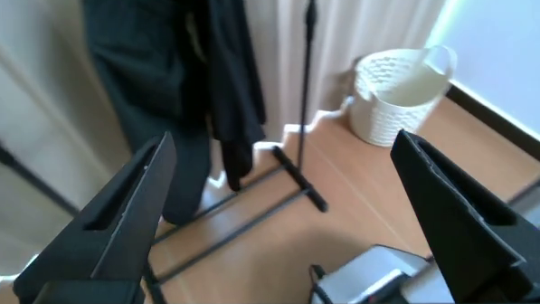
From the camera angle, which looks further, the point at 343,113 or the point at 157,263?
the point at 343,113

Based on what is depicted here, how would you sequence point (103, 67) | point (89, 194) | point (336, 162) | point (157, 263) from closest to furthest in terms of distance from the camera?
point (103, 67) < point (89, 194) < point (157, 263) < point (336, 162)

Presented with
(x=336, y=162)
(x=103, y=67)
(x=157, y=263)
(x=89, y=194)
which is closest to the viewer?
(x=103, y=67)

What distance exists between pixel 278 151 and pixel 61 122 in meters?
0.910

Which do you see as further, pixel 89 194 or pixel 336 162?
pixel 336 162

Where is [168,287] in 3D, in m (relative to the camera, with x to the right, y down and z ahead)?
(-0.392, 0.524, 1.118)

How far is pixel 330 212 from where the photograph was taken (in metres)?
1.255

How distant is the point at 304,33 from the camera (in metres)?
1.009

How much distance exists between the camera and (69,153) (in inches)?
31.01

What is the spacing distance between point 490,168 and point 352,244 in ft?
2.502

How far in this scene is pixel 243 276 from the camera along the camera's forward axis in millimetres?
1120

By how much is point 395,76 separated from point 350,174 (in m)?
0.529

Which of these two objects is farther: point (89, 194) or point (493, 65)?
point (493, 65)

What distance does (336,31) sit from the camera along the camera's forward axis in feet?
3.580

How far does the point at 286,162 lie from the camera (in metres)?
1.388

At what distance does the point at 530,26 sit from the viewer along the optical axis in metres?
1.142

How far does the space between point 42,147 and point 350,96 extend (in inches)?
51.06

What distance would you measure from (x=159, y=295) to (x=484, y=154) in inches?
61.12

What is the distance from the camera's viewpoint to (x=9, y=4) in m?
0.520

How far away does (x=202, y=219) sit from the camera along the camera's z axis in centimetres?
126.4

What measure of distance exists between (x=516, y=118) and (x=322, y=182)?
932 mm

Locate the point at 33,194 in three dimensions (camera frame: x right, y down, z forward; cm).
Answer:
(-68.4, 12.5, 82.7)

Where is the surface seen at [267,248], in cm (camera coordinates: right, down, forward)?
(-1.2, 38.9, 118.0)
